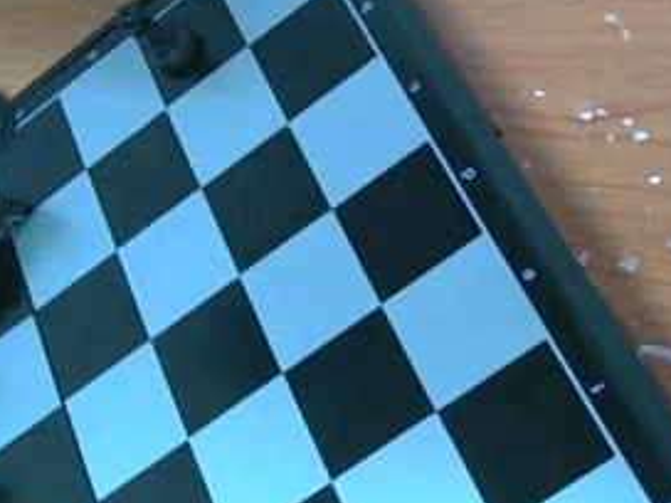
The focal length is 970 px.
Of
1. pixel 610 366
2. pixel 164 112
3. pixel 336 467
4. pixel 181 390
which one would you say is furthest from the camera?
pixel 164 112

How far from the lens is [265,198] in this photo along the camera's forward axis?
10.70 inches

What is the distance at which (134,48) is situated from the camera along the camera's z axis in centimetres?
31.4

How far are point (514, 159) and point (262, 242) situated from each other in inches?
2.81

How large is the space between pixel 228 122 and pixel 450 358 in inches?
4.00

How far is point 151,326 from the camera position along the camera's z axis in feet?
0.91

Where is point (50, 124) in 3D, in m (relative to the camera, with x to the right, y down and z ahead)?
(-0.088, -0.040, 0.322)

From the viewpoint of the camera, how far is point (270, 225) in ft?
0.88

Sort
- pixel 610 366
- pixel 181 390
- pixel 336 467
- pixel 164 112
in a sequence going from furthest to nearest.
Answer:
pixel 164 112, pixel 181 390, pixel 336 467, pixel 610 366

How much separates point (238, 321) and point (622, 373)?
10.5 cm

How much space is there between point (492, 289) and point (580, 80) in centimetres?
6.6

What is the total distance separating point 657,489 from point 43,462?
0.558 feet

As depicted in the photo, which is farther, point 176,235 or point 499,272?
point 176,235

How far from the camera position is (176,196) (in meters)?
0.29

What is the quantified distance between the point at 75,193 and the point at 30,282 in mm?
29

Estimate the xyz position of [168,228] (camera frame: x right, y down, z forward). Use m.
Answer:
(-0.046, -0.007, 0.285)

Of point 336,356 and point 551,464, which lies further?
point 336,356

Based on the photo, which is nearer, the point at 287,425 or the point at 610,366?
the point at 610,366

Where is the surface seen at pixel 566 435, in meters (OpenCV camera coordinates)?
(0.052, 0.041, 0.212)

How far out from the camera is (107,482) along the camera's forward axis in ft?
0.89

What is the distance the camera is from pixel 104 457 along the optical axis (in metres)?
0.27

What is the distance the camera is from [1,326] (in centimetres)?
30.6

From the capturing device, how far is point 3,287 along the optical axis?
310mm
